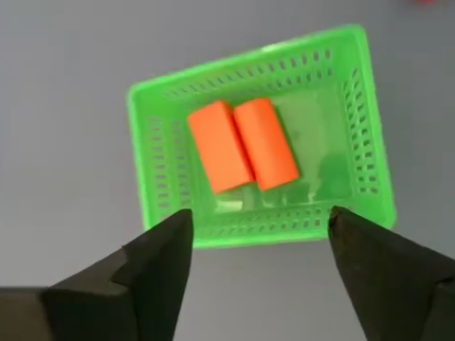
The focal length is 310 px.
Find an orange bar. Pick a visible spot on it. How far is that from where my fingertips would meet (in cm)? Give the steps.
Where the fingertips would meet: pixel (261, 227), depth ≈ 11.0 cm
Orange bar: pixel (266, 147), depth ≈ 20.5 cm
Forward = object depth − fingertip depth = 20.5 − 11.0 = 9.5 cm
Right of the fingertips ≈ 1.3 cm
Down from the fingertips ≈ -3.7 cm
Total distance = √(forward² + right² + down²) = √(9.5² + 1.3² + (-3.7)²) = 10.3 cm
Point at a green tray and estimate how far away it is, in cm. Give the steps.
Location: (309, 71)
Opposite edges: (135, 164), (380, 125)
Span in the image = √((380 − 135)² + (164 − 125)²) = 248 px
Actual span ≈ 15.1 cm
Depth = focal length × actual span ÷ span in the image = 310 × 15.1 ÷ 248 = 18.9 cm
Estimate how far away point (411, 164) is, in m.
0.208
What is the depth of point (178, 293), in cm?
8.9
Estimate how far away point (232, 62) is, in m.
0.187
